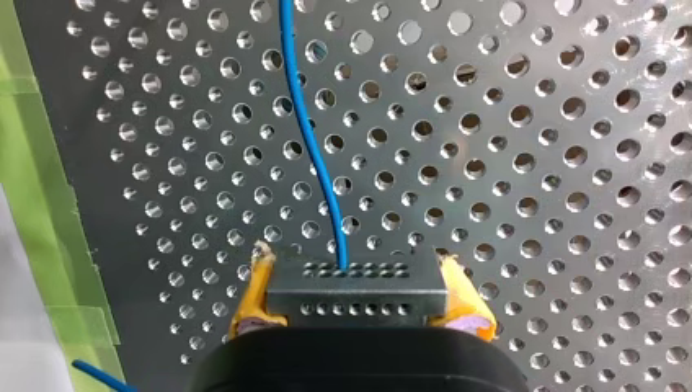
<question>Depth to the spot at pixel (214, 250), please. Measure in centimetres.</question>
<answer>25.4 centimeters.</answer>
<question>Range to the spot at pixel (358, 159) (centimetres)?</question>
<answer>22.8 centimeters.</answer>
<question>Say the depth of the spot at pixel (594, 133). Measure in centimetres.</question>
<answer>20.4 centimeters.</answer>
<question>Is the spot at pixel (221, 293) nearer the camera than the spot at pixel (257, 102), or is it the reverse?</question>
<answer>The spot at pixel (257, 102).</answer>
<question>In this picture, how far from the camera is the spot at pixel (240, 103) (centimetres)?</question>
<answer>22.4 centimeters.</answer>
